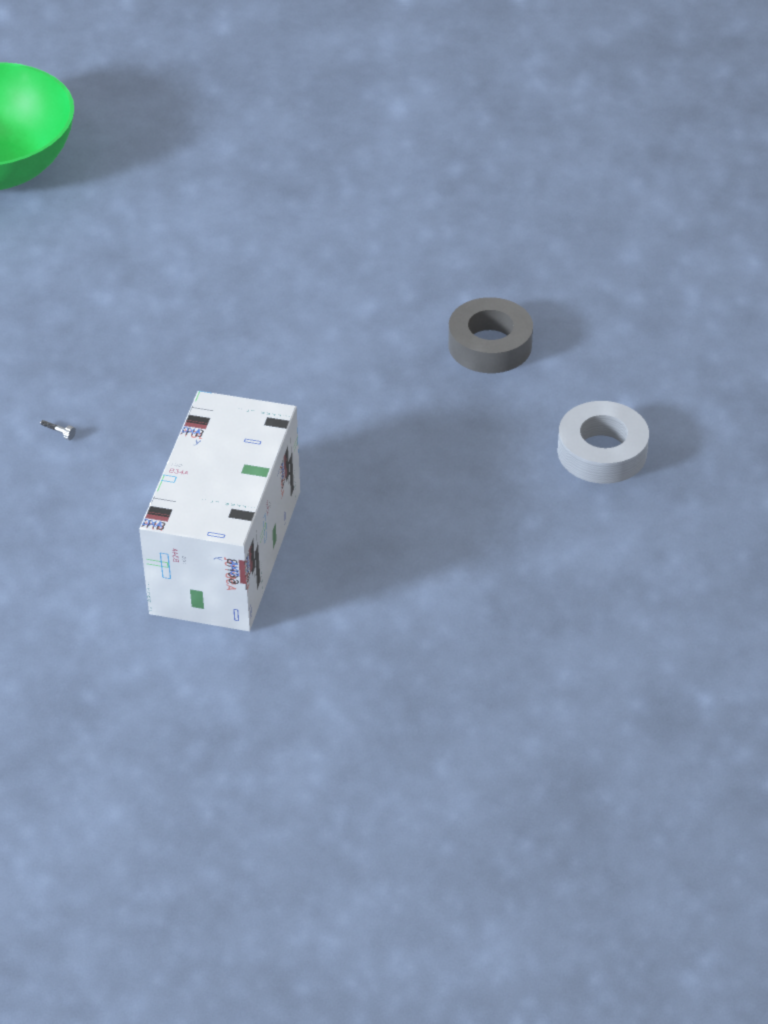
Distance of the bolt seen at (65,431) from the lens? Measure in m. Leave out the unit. 1.53
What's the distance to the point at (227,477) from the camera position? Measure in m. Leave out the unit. 1.40
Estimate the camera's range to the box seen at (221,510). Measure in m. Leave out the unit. 1.38
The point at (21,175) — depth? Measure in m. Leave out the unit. 1.69
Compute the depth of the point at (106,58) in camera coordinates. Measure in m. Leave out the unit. 1.85
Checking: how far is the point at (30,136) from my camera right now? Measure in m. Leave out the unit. 1.76
